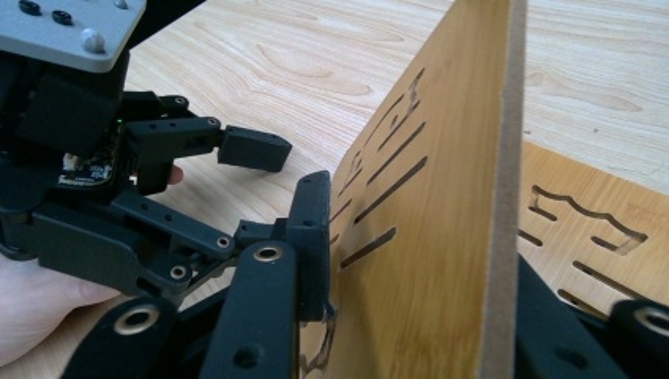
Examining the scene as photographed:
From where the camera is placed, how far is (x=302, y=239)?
81mm

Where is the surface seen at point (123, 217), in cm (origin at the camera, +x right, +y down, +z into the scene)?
(-7.8, 1.0, 12.6)

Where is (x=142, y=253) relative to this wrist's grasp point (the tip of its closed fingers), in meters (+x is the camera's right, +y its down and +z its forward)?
(-0.076, 0.016, 0.008)

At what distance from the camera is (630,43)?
21.9 cm

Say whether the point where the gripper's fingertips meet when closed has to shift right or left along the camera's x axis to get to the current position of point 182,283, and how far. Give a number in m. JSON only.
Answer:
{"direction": "left", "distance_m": 0.063}

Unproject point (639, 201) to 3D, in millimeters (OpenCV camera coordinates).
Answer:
(135, 5, 151)

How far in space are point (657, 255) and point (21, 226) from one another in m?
0.232

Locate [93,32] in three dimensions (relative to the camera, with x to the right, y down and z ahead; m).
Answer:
(-0.067, -0.044, 0.094)

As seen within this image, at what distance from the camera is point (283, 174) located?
0.220 metres

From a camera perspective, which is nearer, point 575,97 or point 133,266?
point 133,266

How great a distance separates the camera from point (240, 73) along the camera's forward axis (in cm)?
30.1

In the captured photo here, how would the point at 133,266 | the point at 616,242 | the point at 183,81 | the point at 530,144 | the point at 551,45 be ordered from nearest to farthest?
1. the point at 133,266
2. the point at 616,242
3. the point at 530,144
4. the point at 551,45
5. the point at 183,81

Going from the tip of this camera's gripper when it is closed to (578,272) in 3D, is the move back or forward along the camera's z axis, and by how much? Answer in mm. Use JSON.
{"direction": "forward", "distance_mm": 27}

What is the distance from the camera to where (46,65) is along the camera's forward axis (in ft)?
0.325

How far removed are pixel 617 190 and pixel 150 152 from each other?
0.218 meters

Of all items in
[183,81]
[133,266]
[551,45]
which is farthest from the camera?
[183,81]

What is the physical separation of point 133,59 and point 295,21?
18.4 centimetres

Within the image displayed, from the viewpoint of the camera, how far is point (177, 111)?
18.3 centimetres

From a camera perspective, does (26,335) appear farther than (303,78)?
No

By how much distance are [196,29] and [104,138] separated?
0.290 metres

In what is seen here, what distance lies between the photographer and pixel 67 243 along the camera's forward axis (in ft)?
0.378

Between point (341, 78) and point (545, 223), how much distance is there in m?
0.175

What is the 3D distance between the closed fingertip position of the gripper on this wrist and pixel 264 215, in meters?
0.104

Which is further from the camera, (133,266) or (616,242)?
(616,242)

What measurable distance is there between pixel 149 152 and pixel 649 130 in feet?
0.836

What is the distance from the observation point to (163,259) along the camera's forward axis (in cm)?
12.5

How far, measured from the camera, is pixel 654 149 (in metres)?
0.172
